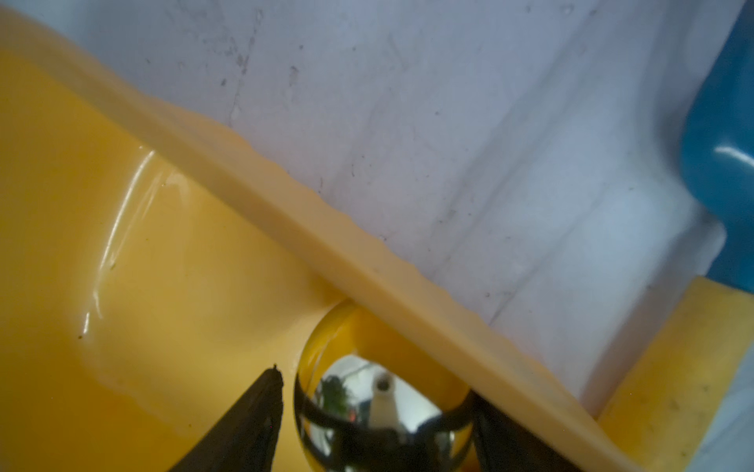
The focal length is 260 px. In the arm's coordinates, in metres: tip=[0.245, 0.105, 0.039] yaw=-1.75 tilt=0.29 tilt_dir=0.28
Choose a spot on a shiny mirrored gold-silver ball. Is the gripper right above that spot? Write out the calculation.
Shiny mirrored gold-silver ball: pixel (367, 425)
Going straight down, the gripper lands at: (374, 382)
Error right in the image ~ 0.000 m
Error up in the image ~ 0.003 m
Image right, in the arm's axes = (cos(yaw), sin(yaw)) = (cos(-1.75), sin(-1.75)) = (-0.178, -0.984)
Image up, in the arm's axes = (-sin(yaw), cos(yaw)) = (0.984, -0.178)
Move = error right * image right + error up * image up = 0.000 * (-0.178, -0.984) + 0.003 * (0.984, -0.178) = (0.003, -0.001) m
New position = tip + move = (0.245, 0.105) + (0.003, -0.001) = (0.248, 0.104) m
Length of the move = sqrt(0.003**2 + (-0.001)**2) = 0.003 m
Lined up (within 0.02 m)? 0.003 < 0.02, so yes
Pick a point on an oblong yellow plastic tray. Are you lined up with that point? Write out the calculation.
Oblong yellow plastic tray: pixel (122, 245)
Going straight down, the gripper lands at: (374, 382)
Error right in the image ~ -0.122 m
Error up in the image ~ 0.038 m
Image right, in the arm's axes = (cos(yaw), sin(yaw)) = (cos(-1.75), sin(-1.75)) = (-0.178, -0.984)
Image up, in the arm's axes = (-sin(yaw), cos(yaw)) = (0.984, -0.178)
Move = error right * image right + error up * image up = -0.122 * (-0.178, -0.984) + 0.038 * (0.984, -0.178) = (0.059, 0.113) m
New position = tip + move = (0.245, 0.105) + (0.059, 0.113) = (0.304, 0.218) m
Length of the move = sqrt(0.059**2 + 0.113**2) = 0.127 m
Lined up (within 0.02 m)? 0.127 >= 0.02, so no
